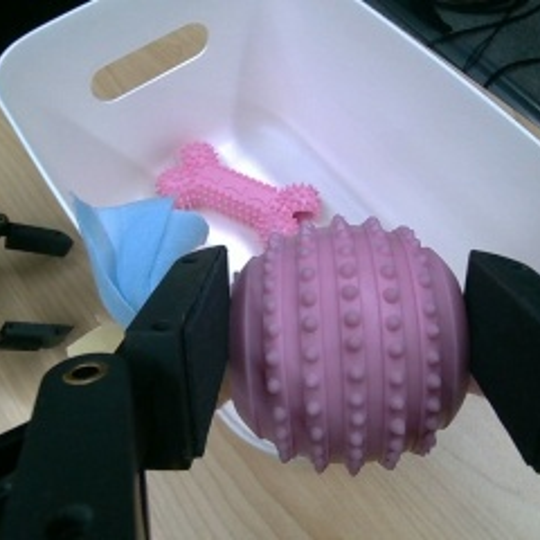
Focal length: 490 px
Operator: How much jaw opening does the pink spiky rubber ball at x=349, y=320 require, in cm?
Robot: Around 5cm
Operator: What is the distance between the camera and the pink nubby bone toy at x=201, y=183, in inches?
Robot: Around 14in
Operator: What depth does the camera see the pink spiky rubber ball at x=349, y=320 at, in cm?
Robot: Around 9cm
